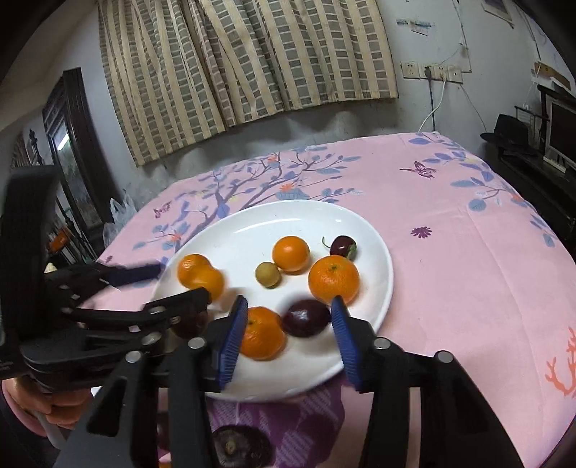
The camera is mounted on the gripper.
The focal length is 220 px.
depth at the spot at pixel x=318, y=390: 13.9 centimeters
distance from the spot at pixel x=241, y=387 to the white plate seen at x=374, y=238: 18.2 centimeters
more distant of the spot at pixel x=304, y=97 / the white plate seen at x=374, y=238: The spot at pixel x=304, y=97
